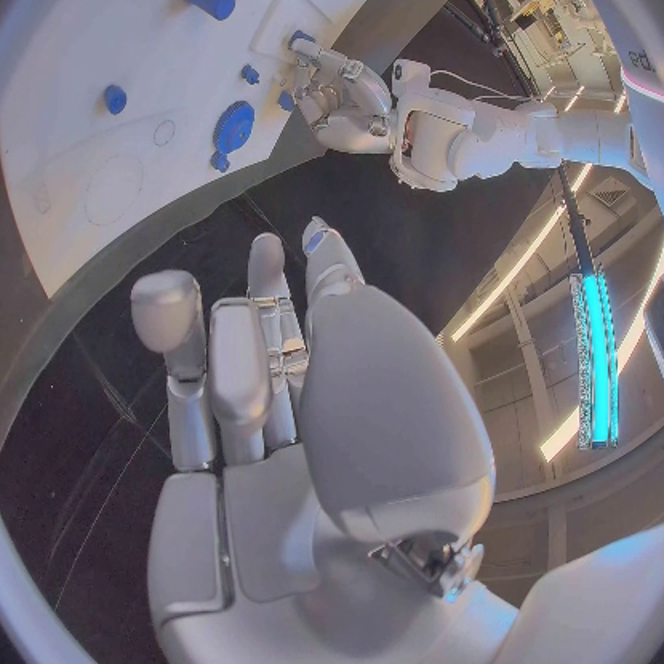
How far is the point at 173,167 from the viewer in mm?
171

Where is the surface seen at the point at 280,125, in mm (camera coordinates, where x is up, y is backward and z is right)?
(293, -307, -93)

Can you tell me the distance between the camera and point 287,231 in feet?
3.44

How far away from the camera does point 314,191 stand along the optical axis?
3.189ft

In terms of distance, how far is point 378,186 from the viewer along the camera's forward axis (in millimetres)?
954

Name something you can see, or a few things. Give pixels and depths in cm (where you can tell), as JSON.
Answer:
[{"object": "gear", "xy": [234, 128], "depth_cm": 19.4}, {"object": "board", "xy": [103, 199]}]

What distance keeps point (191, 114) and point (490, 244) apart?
4.730 ft

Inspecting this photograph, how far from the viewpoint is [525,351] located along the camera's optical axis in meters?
1.84

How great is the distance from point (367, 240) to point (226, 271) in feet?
2.28

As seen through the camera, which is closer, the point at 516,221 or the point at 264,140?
the point at 264,140

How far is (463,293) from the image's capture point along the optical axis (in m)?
1.16

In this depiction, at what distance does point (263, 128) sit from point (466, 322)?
8.009ft

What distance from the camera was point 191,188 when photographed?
0.23 m

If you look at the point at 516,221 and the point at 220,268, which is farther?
the point at 516,221

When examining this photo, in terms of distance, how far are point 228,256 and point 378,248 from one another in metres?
0.74

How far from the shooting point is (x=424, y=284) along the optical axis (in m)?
1.15

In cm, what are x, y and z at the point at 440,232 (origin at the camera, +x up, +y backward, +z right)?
(42.7, -103.5, 59.5)

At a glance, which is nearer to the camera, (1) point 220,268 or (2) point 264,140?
(2) point 264,140
